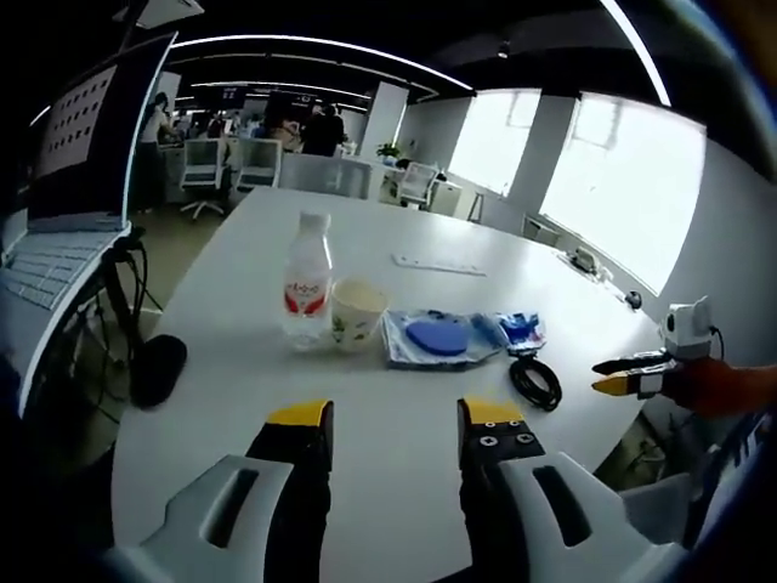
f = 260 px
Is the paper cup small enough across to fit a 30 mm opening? no
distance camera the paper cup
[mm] It's about 313 mm away.
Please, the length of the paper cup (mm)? It measures roughly 88 mm.
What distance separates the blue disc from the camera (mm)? Around 387 mm.
